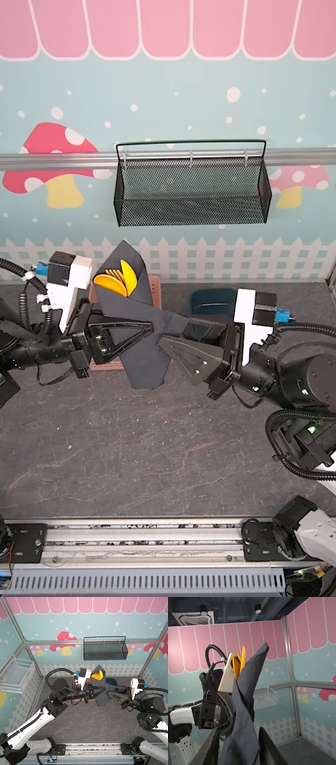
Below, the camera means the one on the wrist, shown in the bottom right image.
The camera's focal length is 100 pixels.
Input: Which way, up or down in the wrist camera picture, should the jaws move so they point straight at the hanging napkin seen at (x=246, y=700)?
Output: up
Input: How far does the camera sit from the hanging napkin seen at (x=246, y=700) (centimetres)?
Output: about 10.5 cm
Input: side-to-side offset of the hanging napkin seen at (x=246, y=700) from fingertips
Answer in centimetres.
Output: 1.0 cm right
